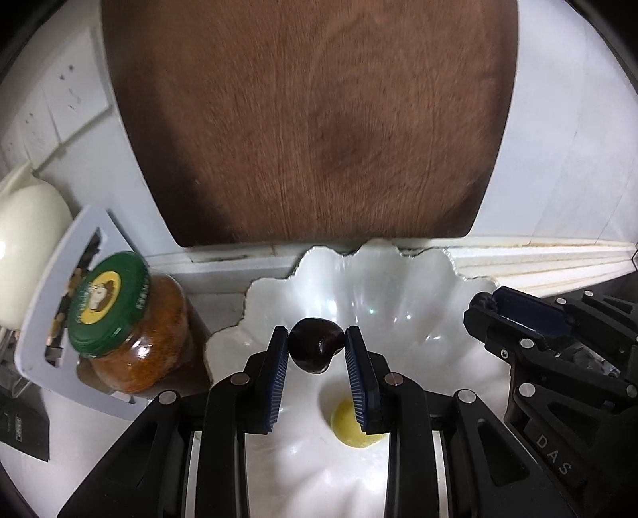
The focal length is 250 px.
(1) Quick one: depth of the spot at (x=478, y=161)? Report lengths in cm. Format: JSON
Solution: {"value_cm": 13.5}
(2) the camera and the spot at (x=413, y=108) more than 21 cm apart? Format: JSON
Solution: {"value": false}
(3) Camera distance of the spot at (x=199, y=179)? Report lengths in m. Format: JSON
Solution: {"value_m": 0.152}
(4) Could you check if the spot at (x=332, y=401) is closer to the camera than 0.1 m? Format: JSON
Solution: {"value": false}
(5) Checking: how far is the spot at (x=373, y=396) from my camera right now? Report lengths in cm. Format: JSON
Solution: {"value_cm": 7.2}
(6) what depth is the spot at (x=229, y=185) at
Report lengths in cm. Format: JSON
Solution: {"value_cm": 15.8}
